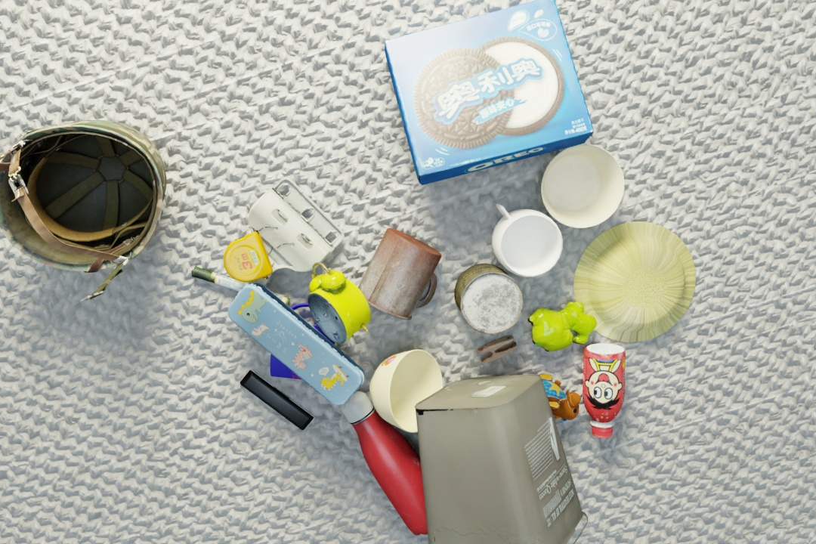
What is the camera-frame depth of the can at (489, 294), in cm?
100.2
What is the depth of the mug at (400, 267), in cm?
99.3
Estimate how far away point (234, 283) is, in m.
1.01
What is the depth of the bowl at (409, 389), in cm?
101.8
